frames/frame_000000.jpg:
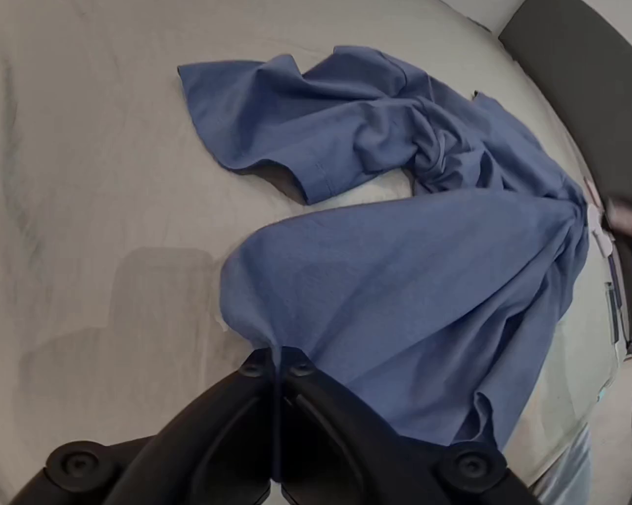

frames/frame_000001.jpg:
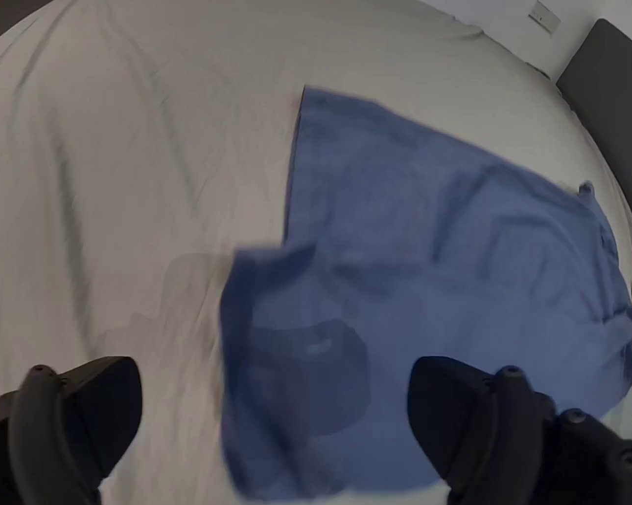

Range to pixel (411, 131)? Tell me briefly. Estimated at 29.6cm.
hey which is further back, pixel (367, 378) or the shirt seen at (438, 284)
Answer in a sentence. The more distant is the shirt seen at (438, 284).
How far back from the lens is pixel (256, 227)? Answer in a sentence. It's about 19.7cm away.
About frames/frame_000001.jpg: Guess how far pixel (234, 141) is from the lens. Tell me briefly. About 22.0cm.
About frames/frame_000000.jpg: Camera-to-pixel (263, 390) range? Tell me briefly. 8.1cm or so.
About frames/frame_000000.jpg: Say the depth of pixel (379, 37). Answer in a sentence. It's 31.5cm away.
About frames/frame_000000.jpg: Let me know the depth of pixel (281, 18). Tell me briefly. Around 25.7cm.
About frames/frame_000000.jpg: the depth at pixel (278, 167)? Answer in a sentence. Its depth is about 19.2cm.
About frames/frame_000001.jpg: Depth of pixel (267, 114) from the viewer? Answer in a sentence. I'd say 24.2cm.
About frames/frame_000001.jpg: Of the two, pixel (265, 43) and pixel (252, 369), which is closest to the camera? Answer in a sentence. That would be pixel (252, 369).
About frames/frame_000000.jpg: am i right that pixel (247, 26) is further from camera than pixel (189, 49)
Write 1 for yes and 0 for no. 1
